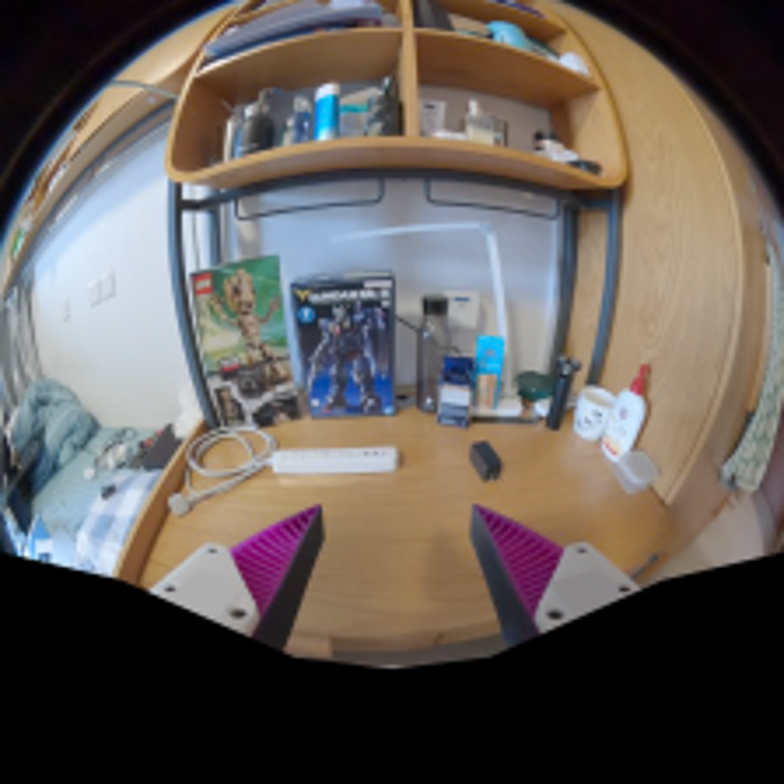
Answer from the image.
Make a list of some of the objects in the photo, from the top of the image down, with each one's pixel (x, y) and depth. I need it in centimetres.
1. Gundam model kit box: [236, 306]; 53.7 cm
2. Gundam model kit box: [344, 323]; 56.4 cm
3. transparent water bottle: [435, 330]; 60.2 cm
4. white desk lamp: [509, 407]; 65.7 cm
5. white bottle: [628, 418]; 45.0 cm
6. black power adapter: [481, 456]; 49.5 cm
7. white power strip: [337, 460]; 51.4 cm
8. clear plastic cup: [635, 470]; 41.3 cm

